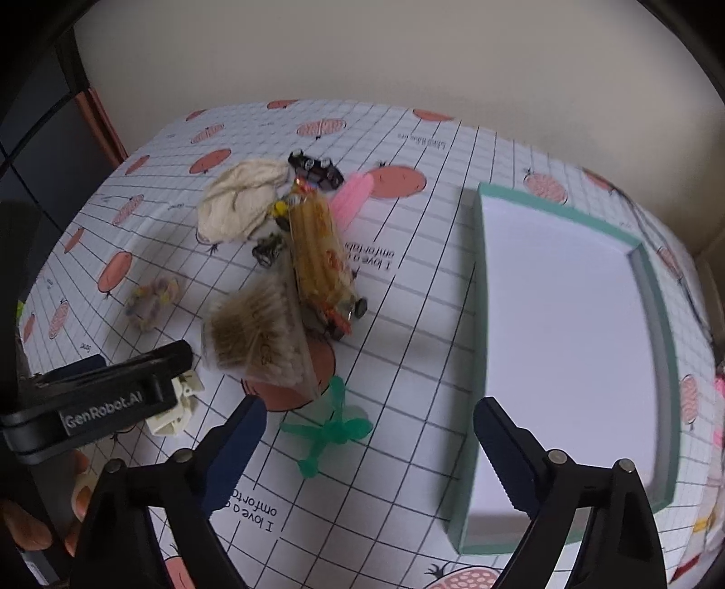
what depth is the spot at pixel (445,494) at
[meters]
0.149 meters
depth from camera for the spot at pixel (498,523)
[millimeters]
134 millimeters
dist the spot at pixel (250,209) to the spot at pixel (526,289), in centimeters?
25.2 centimeters
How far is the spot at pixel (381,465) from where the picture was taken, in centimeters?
16.0 centimeters
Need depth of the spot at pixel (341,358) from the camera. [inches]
7.6 inches
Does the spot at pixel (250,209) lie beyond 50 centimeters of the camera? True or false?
false
